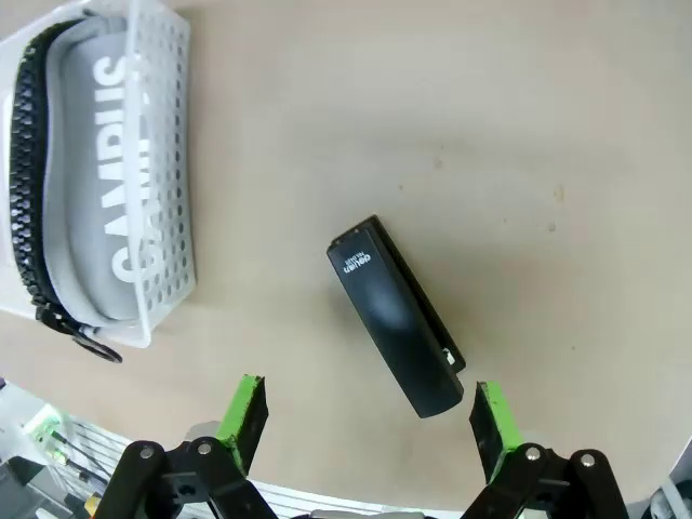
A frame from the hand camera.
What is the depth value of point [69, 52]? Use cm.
16.7
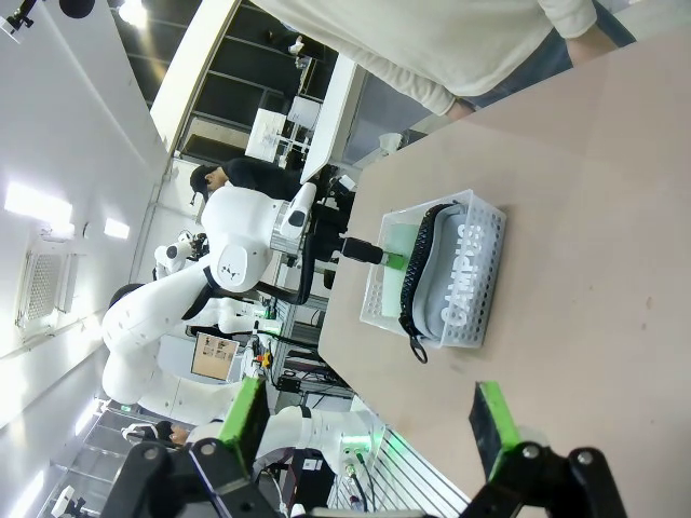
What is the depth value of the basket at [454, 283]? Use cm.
50.9
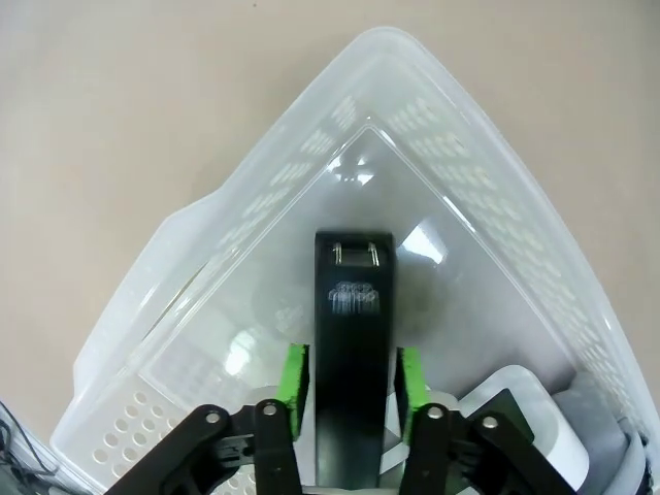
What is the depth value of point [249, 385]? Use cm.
19.2
